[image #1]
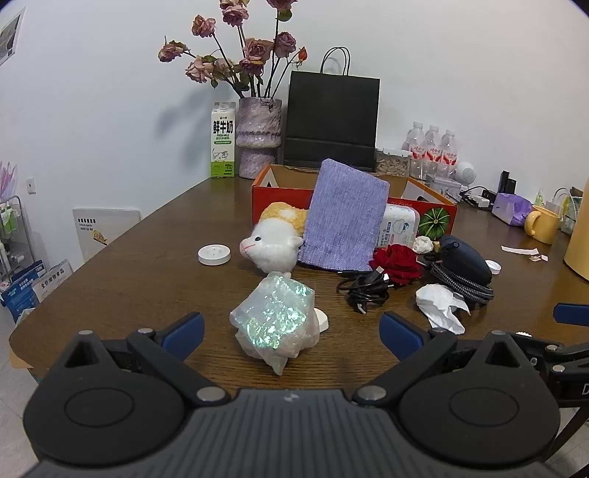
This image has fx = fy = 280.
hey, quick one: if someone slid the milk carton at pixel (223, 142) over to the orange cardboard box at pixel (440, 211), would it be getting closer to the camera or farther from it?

Closer.

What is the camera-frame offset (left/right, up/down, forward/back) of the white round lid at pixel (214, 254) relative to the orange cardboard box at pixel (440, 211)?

Left: 334 millimeters, down: 65 millimeters, back: 67 millimeters.

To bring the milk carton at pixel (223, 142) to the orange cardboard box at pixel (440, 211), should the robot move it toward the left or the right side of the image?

Right.

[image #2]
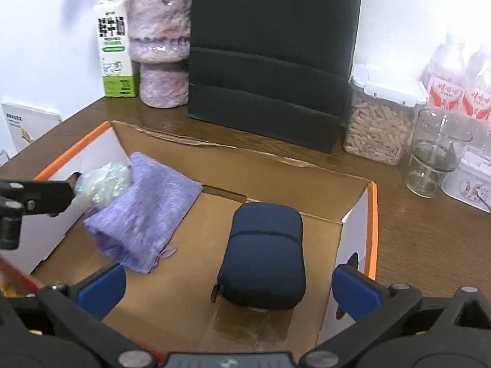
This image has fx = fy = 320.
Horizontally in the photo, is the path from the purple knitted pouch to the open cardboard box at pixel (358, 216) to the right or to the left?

Right.

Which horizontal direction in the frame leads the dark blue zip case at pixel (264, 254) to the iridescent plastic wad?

Left.

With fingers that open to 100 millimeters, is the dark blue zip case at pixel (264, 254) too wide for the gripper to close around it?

No.

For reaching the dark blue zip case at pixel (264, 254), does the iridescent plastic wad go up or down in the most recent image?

Down.

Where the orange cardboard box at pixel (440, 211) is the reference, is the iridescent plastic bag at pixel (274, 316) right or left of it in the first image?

Left.

